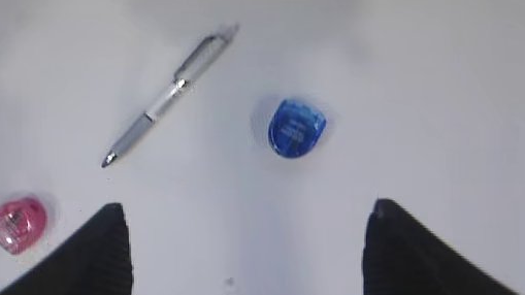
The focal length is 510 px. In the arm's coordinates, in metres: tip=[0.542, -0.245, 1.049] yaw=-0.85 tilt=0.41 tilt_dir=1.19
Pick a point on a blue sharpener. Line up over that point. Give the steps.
Blue sharpener: at (294, 127)
Going straight down, the gripper lands at: (301, 124)
Error right in the picture ~ -0.005 m
Error up in the picture ~ -0.002 m
Picture right, in the arm's axes = (cos(yaw), sin(yaw)) = (cos(-0.85), sin(-0.85)) = (0.660, -0.751)
Picture up, in the arm's axes = (-sin(yaw), cos(yaw)) = (0.751, 0.660)
Move = error right * picture right + error up * picture up = -0.005 * (0.660, -0.751) + (-0.002) * (0.751, 0.660) = (-0.005, 0.002) m
Goal = tip + move = (0.542, -0.245) + (-0.005, 0.002) = (0.537, -0.243) m
Distance to move = sqrt((-0.005)**2 + 0.002**2) = 0.005 m
Lined up to begin with (within 0.02 m)? 0.005 < 0.02, so yes
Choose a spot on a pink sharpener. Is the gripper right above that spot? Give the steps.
Pink sharpener: at (18, 224)
Going straight down, the gripper lands at: (301, 124)
Error right in the picture ~ -0.216 m
Error up in the picture ~ -0.081 m
Picture right, in the arm's axes = (cos(yaw), sin(yaw)) = (cos(-0.85), sin(-0.85)) = (0.660, -0.751)
Picture up, in the arm's axes = (-sin(yaw), cos(yaw)) = (0.751, 0.660)
Move = error right * picture right + error up * picture up = -0.216 * (0.660, -0.751) + (-0.081) * (0.751, 0.660) = (-0.203, 0.109) m
Goal = tip + move = (0.542, -0.245) + (-0.203, 0.109) = (0.339, -0.136) m
Distance to move = sqrt((-0.203)**2 + 0.109**2) = 0.230 m
Lined up (within 0.02 m)? 0.230 >= 0.02, so no
